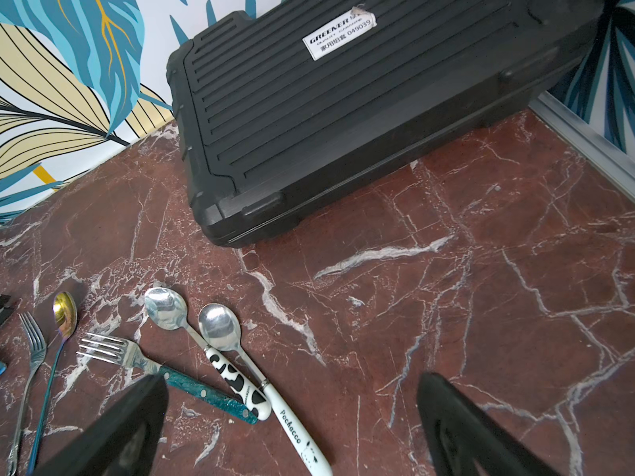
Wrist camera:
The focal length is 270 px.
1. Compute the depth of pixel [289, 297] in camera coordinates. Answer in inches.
10.5 in from the camera.
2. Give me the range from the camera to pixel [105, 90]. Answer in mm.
Its depth is about 368 mm.
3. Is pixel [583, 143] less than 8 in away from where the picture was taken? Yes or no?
no
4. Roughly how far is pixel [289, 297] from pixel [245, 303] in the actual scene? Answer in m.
Roughly 0.049 m in a straight line.
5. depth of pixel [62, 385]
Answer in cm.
The camera is 28.9 cm from pixel [62, 385].
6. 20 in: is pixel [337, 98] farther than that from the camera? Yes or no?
no
